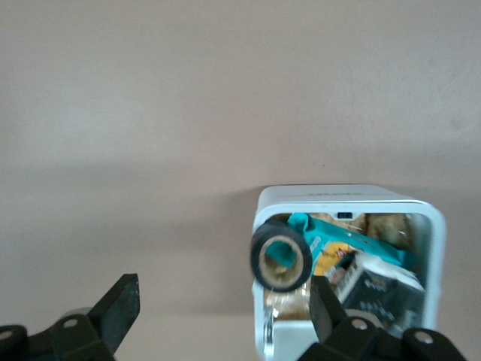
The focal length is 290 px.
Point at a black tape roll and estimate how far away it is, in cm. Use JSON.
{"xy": [279, 256], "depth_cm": 23.3}
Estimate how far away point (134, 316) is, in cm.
14.5
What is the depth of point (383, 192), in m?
0.273
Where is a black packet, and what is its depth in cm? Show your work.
Pixel: (376, 284)
Opposite edges: (345, 273), (420, 314)
Apparent size = sqrt((420 - 345)^2 + (314 - 273)^2) = 85 px
Physical size: about 6.7 cm
Distance = focal length * physical size / apparent size = 290 * 6.7 / 85 = 22.9 cm
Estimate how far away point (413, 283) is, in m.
0.219
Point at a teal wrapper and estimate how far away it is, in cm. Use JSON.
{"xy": [353, 239], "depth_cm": 23.9}
